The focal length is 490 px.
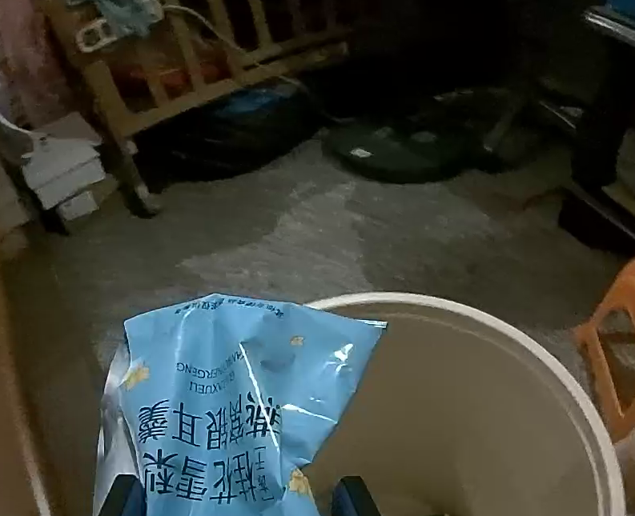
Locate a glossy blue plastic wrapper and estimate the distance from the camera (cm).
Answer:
[247, 502], 10.1 cm

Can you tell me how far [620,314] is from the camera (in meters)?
0.685

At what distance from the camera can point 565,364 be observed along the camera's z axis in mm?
689

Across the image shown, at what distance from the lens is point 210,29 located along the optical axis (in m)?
0.967

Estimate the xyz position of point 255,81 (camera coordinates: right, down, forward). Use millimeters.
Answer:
(-128, -413, 1089)

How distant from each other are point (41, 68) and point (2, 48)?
0.143 metres

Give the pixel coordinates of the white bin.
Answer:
(507, 438)

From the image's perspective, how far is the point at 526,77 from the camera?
43.10 inches

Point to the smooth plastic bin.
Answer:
(507, 390)

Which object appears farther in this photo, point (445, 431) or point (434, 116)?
point (434, 116)

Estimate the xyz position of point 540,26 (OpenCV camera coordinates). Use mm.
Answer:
(541, -572, 1003)

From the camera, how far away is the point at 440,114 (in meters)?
1.204

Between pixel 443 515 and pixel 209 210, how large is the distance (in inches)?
32.76

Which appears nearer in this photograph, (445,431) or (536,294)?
(445,431)

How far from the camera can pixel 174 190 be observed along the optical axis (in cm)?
116.0

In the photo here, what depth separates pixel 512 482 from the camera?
1.059 ft

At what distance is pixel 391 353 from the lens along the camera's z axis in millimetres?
336

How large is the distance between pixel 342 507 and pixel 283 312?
0.061 meters

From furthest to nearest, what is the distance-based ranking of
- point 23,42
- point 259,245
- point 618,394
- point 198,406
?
point 23,42 > point 259,245 > point 618,394 > point 198,406
